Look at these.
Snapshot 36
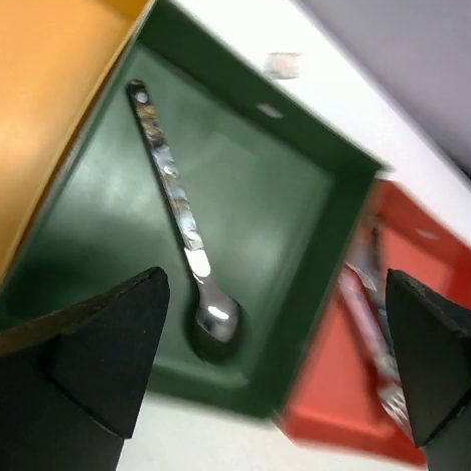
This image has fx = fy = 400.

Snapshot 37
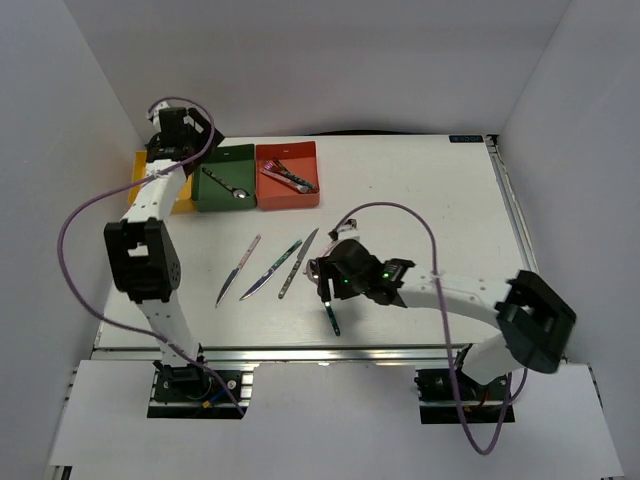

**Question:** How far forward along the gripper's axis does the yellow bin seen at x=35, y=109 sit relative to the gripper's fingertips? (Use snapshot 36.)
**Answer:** 11.5 centimetres

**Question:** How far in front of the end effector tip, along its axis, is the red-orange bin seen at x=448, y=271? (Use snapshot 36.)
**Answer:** 15.8 centimetres

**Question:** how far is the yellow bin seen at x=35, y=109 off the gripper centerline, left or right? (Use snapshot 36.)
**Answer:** Left: 14.1 centimetres

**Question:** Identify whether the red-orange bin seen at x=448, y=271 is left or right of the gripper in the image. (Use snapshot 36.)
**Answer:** Right

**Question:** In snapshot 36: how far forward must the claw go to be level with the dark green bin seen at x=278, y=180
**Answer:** 14.7 centimetres

